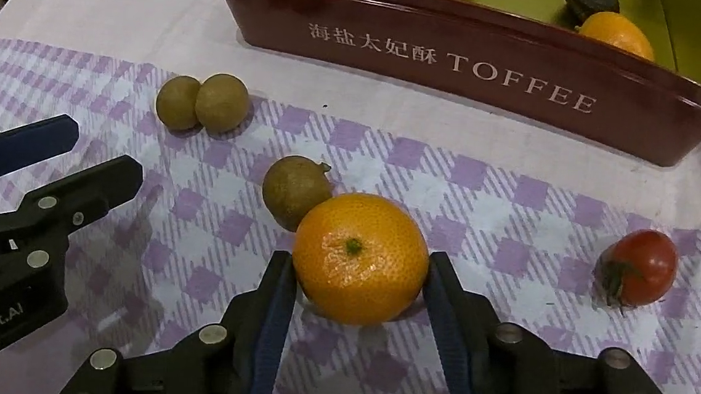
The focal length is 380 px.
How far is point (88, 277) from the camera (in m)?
0.140
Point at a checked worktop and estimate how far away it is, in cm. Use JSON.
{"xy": [546, 213], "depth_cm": 13.0}
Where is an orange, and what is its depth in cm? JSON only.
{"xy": [359, 258], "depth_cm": 10.1}
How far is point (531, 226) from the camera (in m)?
0.129
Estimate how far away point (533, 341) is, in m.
0.072
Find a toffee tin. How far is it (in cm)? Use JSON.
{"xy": [484, 67], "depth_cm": 13.5}
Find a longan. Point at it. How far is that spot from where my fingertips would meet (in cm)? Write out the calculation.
Where the fingertips would meet: at (362, 269), depth ≈ 12.9 cm
Longan: at (295, 190), depth ≈ 12.4 cm
Forward = object depth - fingertip depth = 12.4 - 12.9 = -0.5 cm
Right of the fingertips ≈ -2.2 cm
Down from the fingertips ≈ -2.8 cm
Straight-line distance = sqrt(forward^2 + right^2 + down^2) = sqrt((-0.5)^2 + (-2.2)^2 + (-2.8)^2) = 3.6 cm
